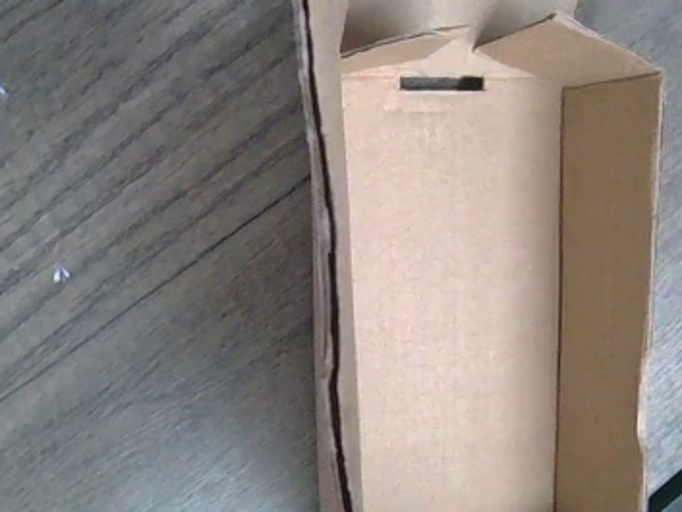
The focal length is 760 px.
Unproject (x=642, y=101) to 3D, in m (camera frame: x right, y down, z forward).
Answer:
(0.091, -0.047, 0.230)

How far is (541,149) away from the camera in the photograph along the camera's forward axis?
10.27 inches

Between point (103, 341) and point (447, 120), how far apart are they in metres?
0.135

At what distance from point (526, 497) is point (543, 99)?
0.141 m

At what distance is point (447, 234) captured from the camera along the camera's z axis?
0.257m

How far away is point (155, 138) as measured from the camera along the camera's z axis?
24.8 centimetres

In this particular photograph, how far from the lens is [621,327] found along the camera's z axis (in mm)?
238

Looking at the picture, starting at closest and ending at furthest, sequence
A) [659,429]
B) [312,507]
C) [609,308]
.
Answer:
[609,308], [312,507], [659,429]

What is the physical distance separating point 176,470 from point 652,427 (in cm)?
17.9

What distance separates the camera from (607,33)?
0.896 feet

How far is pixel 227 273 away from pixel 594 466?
0.140 m

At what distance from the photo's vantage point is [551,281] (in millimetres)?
266

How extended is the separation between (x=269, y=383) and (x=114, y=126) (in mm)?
99

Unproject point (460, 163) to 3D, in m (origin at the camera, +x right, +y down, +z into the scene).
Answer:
(0.040, -0.031, 0.256)

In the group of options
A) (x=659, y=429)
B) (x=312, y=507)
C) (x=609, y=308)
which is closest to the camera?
(x=609, y=308)

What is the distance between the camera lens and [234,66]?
0.251 meters

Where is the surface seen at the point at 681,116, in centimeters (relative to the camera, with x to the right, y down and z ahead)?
(12.6, -5.1, 28.0)

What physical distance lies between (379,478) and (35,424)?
0.117m

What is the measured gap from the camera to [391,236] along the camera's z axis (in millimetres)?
253

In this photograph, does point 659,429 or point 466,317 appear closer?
point 466,317

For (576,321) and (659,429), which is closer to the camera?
(576,321)

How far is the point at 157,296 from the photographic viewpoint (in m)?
0.251

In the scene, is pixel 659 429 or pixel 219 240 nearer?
pixel 219 240
